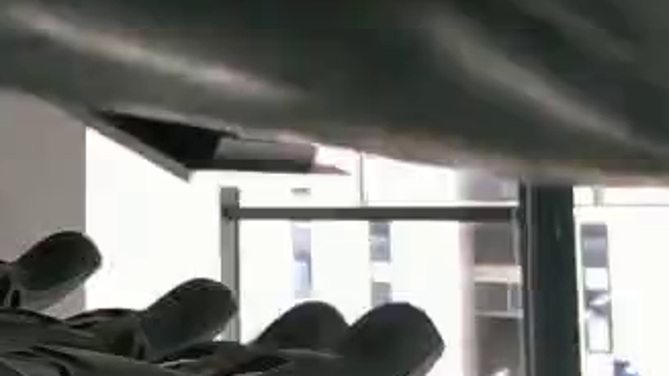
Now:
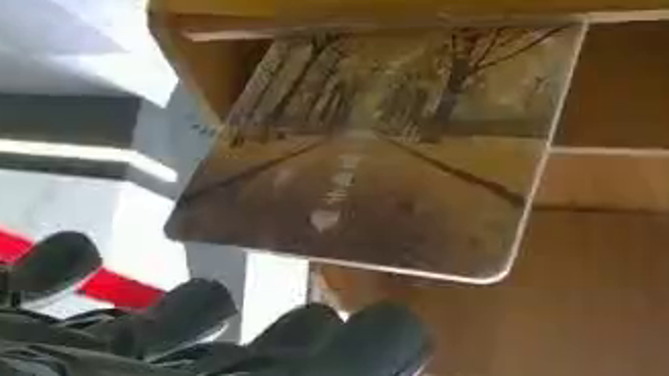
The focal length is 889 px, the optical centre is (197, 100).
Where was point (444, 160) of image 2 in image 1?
out of view
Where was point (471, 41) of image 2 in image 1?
out of view
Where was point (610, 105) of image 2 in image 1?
out of view
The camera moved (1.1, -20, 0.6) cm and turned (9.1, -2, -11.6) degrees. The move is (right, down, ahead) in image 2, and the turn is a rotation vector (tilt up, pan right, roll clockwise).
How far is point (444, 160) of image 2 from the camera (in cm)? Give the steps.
In image 1: out of view, so can't triangulate
Depth: about 12.3 cm
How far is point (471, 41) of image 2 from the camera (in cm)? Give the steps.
In image 1: out of view, so can't triangulate
Depth: about 14.0 cm
